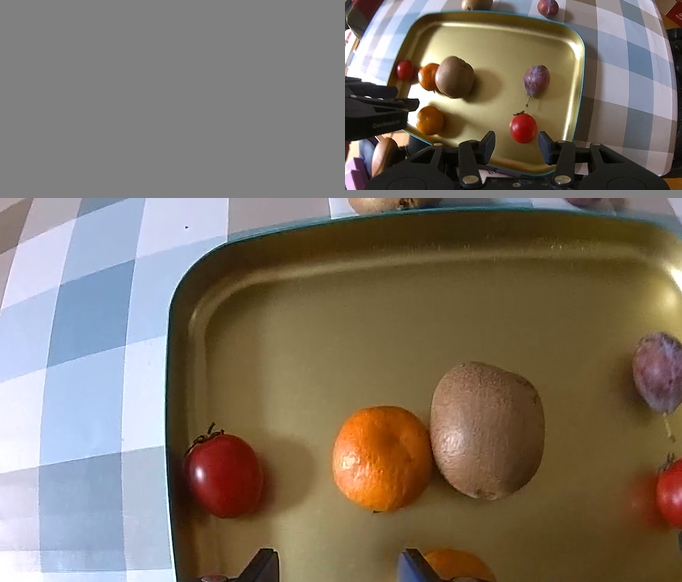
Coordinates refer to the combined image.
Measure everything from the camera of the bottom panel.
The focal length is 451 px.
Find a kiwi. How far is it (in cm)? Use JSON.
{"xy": [488, 429], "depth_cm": 16.3}
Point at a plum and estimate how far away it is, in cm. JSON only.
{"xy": [662, 372], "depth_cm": 17.9}
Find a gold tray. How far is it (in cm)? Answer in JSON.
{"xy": [457, 302], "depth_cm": 22.0}
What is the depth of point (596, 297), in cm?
21.6
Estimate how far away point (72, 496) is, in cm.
22.2
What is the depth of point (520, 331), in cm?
21.6
